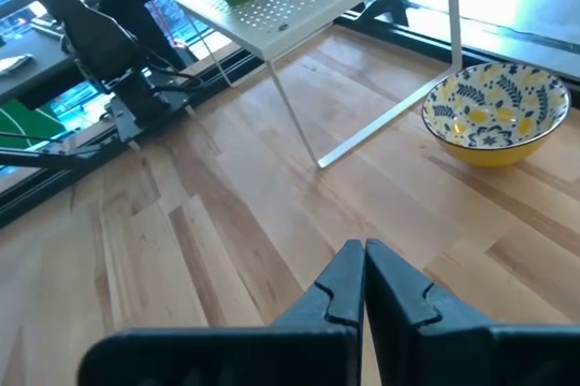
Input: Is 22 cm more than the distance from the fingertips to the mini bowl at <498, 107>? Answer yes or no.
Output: No.
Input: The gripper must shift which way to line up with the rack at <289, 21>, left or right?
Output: Left.
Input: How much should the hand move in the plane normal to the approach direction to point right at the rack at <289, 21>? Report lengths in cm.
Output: 5.0 cm to the left, 9.1 cm up.
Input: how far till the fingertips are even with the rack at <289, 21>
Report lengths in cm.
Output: 24.7 cm.
